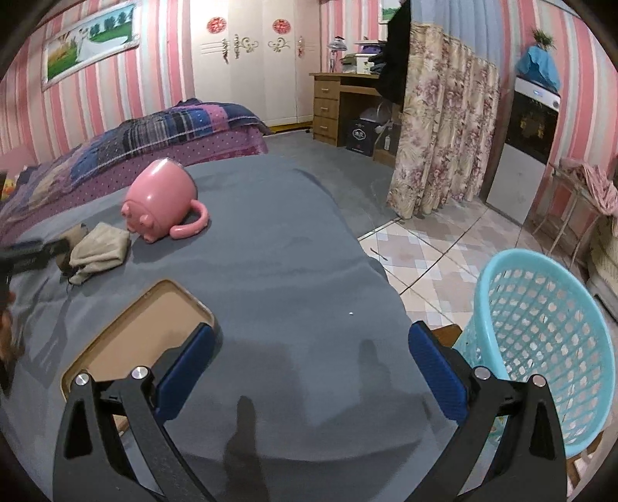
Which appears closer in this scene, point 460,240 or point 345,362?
point 345,362

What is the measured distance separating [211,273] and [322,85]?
92.64 inches

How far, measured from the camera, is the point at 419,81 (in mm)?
679

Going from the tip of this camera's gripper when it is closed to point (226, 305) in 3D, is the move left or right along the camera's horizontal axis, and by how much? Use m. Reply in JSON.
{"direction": "left", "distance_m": 0.064}

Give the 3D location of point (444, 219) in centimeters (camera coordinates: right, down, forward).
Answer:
(76.3, -19.3, 118.7)

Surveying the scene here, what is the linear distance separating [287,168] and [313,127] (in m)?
2.270

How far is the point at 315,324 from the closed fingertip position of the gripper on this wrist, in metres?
0.031

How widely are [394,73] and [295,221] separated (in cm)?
156.6

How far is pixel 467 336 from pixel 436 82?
94.0 cm

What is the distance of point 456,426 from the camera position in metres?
0.096

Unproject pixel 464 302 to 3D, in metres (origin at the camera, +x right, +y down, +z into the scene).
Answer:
(0.588, 0.188, 0.756)

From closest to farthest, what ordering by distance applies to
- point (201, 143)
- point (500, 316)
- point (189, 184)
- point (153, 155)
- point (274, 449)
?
point (274, 449) → point (189, 184) → point (500, 316) → point (153, 155) → point (201, 143)

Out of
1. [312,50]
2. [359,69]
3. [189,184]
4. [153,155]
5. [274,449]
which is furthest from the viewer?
[312,50]

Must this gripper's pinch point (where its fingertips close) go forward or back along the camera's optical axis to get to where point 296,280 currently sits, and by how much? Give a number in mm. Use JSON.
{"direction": "forward", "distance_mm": 57}

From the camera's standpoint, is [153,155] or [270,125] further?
[270,125]

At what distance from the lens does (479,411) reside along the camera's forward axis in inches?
1.74

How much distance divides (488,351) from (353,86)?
2.127 metres

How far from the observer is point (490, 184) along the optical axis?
1334mm

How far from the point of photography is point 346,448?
0.311 ft

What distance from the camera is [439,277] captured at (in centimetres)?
85.8

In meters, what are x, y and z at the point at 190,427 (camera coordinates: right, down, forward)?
(-0.070, 0.102, 0.098)

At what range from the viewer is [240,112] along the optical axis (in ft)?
3.358

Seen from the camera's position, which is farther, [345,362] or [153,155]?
[153,155]

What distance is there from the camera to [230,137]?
103.4 centimetres

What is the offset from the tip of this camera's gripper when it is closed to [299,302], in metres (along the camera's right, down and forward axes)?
(-0.009, -0.001, 0.042)

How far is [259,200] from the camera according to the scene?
0.279 m

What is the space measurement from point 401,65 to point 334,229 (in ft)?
4.966
